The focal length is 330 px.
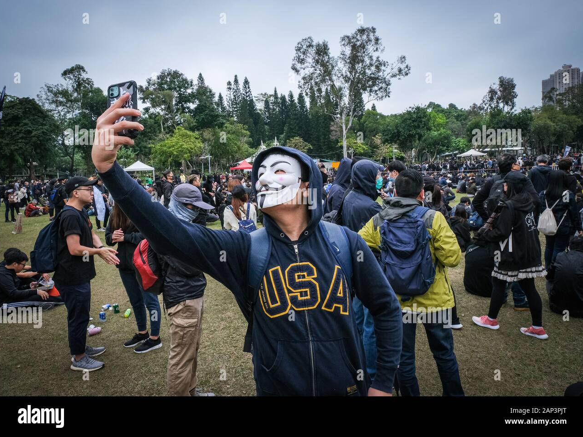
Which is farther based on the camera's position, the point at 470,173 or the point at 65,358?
the point at 470,173

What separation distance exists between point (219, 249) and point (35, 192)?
3274cm

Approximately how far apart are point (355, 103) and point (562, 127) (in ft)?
105

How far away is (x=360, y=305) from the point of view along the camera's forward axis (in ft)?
12.6

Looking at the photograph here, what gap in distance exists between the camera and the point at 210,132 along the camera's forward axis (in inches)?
1790

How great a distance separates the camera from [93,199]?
39.0 feet

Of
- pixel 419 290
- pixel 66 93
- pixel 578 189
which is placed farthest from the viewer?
pixel 66 93

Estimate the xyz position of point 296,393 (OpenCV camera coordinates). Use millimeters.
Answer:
(26, 827, 1580)

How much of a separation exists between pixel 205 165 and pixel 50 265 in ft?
161

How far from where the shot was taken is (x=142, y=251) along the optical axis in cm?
327

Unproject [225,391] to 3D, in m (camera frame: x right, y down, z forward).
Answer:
(-0.72, 1.90, 3.68)

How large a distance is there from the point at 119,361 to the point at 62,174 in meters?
65.3

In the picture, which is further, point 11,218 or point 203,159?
point 203,159

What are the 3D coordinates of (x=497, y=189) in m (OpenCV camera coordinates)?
(2.87, -0.41, 4.65)

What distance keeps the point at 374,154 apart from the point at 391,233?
5742cm

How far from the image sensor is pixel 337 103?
111 feet

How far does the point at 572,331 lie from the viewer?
457 cm

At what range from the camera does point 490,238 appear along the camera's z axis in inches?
167

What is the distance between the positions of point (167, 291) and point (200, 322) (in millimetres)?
446

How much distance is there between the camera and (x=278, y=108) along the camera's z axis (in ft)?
255

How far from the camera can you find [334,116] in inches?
1296

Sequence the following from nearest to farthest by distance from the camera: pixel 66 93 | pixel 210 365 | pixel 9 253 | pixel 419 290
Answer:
1. pixel 419 290
2. pixel 210 365
3. pixel 9 253
4. pixel 66 93

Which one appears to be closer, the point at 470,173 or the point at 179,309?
the point at 179,309
